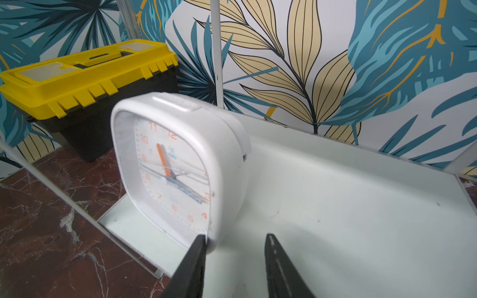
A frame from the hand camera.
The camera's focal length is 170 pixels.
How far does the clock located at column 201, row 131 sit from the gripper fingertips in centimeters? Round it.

The gap from the gripper tips to the clock is around 6 cm.

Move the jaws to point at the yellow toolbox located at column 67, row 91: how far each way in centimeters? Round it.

Lining the jaws up with the yellow toolbox requires a translation of 33 cm left and 3 cm up.

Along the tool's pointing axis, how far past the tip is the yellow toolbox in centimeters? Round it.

The fingertips would come level with the yellow toolbox after a forward move of 27 cm.

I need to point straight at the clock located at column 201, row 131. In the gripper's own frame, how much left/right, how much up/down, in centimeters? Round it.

The in-plane displacement from the gripper axis to the clock located at column 201, row 131 amounts to 2 cm left and 6 cm up.

